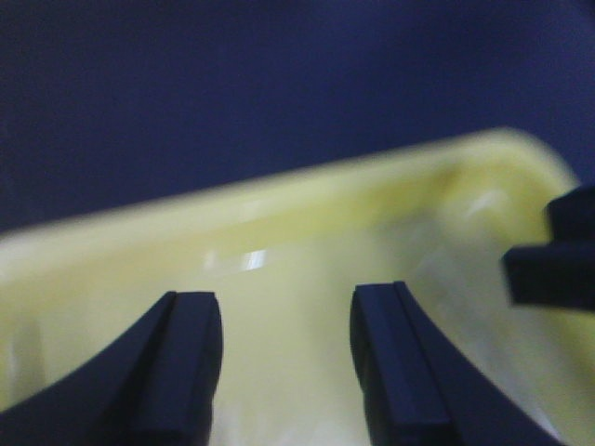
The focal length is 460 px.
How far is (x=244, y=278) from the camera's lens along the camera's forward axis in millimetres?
253

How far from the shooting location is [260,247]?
254 mm

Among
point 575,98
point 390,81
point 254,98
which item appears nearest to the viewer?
point 254,98

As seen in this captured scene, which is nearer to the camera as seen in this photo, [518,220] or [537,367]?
[537,367]

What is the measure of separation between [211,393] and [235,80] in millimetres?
277

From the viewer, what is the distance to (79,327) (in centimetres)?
22.2

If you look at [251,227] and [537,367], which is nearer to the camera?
[251,227]

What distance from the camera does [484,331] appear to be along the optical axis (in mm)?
275

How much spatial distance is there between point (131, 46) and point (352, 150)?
0.175 meters

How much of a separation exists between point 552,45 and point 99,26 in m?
0.430

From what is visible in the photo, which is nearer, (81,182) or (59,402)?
(59,402)

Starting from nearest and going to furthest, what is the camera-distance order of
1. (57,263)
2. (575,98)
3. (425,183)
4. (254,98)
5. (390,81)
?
(57,263) → (425,183) → (254,98) → (390,81) → (575,98)

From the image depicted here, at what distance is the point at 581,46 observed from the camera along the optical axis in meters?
0.486

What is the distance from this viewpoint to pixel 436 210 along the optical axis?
30.7 cm

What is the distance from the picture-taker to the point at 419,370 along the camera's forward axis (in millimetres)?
79

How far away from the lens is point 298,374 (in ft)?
0.771

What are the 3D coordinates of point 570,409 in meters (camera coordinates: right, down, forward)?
(0.158, 0.116, 0.260)

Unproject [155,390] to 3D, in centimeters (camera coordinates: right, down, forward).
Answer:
(-2.2, 3.1, 7.7)

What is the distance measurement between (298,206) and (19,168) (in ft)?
0.517

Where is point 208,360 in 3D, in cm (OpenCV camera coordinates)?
(-1.6, 3.2, 9.3)

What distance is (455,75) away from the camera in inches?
15.96

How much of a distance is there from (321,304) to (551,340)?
0.145 meters
